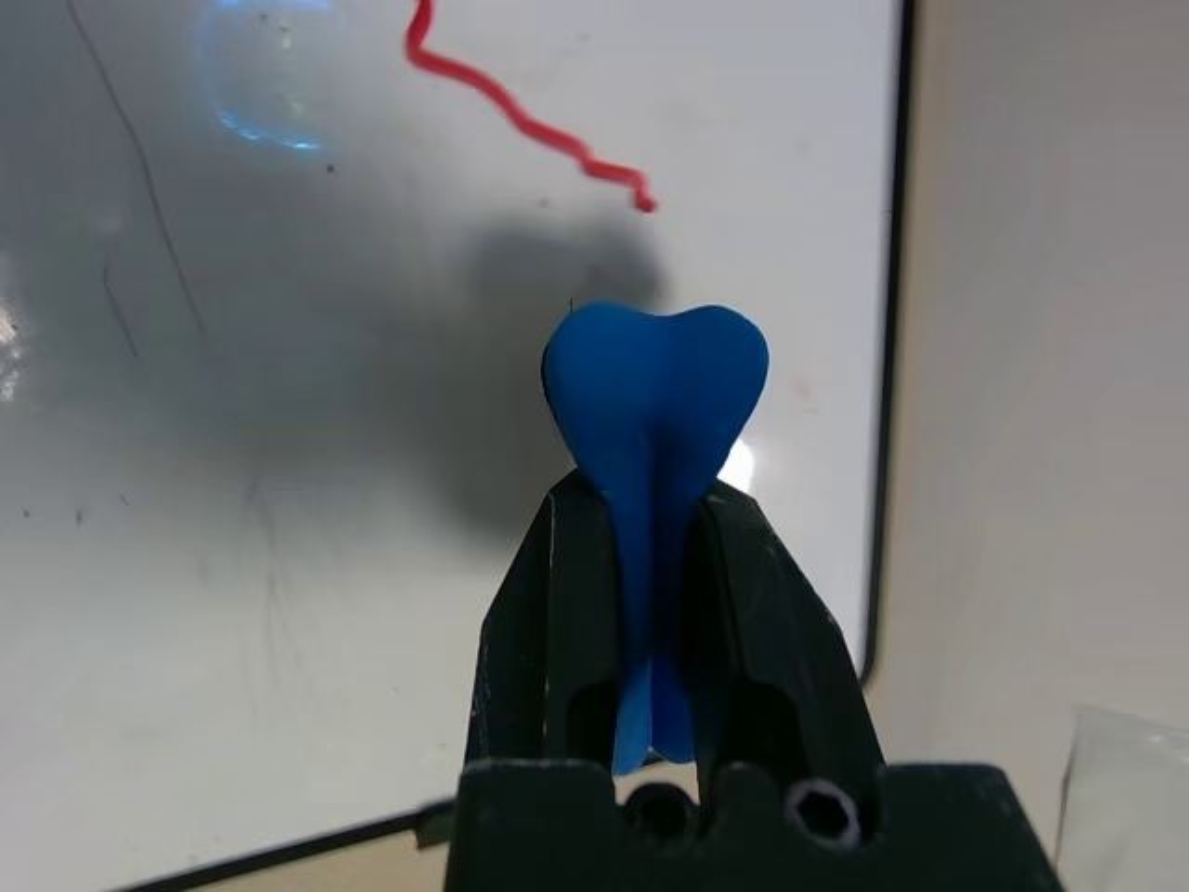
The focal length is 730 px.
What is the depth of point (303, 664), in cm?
14.0
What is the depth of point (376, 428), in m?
0.131
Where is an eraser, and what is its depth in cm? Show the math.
Pixel: (654, 400)
Edge pixels: (655, 314), (655, 751)
Apparent size = 751 − 314 = 437 px
Real size ≈ 6.5 cm
Depth = focal length × real size / apparent size = 730 × 6.5 / 437 = 10.9 cm
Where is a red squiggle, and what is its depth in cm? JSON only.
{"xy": [522, 121], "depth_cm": 12.3}
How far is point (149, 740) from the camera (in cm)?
13.7
